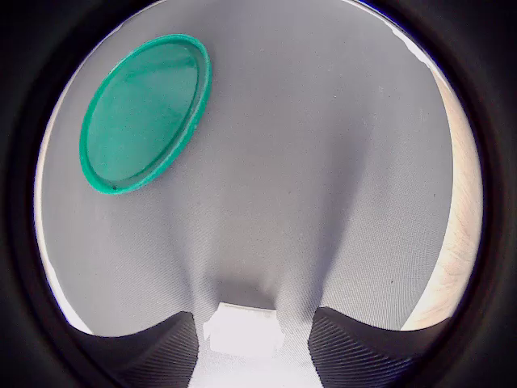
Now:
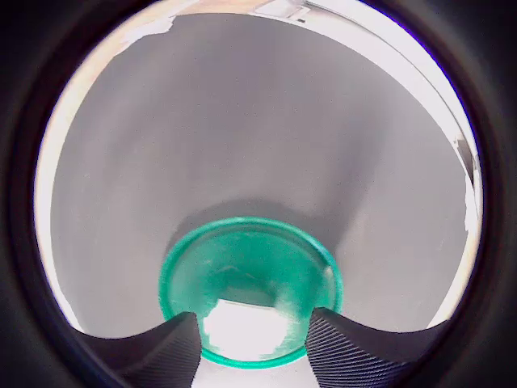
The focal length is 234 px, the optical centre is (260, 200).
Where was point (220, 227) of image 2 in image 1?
[123, 61]
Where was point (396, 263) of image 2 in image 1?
[279, 32]
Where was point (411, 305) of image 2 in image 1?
[363, 84]
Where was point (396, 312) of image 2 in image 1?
[331, 83]
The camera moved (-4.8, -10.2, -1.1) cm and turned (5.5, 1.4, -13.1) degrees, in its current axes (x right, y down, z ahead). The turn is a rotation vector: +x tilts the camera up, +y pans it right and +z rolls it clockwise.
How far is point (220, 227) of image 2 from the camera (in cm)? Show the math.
In image 1: (123, 61)
Lens distortion: too large to triangulate
Depth by eye ≈ 8.9 cm
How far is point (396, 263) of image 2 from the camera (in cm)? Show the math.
In image 1: (279, 32)
Lens distortion: too large to triangulate
Depth by eye ≈ 9.3 cm
